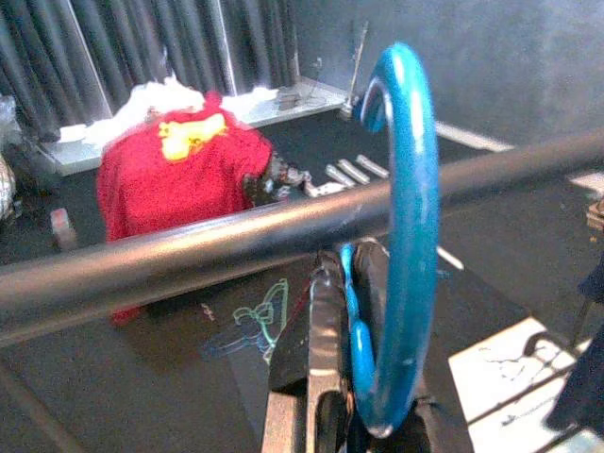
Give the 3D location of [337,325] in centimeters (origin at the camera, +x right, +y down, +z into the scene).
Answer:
(0.6, 1.8, 6.9)

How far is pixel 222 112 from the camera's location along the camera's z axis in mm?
1531

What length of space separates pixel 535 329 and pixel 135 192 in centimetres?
126.0

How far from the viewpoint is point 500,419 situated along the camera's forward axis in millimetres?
923

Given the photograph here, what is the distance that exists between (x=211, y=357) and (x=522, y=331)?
2.988 ft

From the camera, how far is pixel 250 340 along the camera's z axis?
1174mm

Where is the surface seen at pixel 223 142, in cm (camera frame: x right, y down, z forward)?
(-27.4, -27.5, 127.0)

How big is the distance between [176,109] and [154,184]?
1.546ft

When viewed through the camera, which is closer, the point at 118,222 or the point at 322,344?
the point at 322,344

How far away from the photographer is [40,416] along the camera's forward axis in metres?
0.460

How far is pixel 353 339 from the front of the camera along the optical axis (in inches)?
2.71

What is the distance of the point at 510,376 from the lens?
1013mm

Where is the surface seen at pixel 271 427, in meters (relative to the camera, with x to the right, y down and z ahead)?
(-0.006, 0.033, 0.063)

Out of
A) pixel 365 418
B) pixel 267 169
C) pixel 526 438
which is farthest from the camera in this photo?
pixel 267 169

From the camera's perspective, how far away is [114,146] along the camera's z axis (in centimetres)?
143.1

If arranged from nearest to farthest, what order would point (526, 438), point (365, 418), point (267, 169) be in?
point (365, 418) → point (526, 438) → point (267, 169)

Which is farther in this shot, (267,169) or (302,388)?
(267,169)

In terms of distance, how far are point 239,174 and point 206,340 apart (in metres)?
0.522

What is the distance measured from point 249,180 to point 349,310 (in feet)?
3.591

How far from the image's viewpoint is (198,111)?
1.505 metres

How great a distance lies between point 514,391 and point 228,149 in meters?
1.060

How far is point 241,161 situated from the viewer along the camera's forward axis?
1.215m
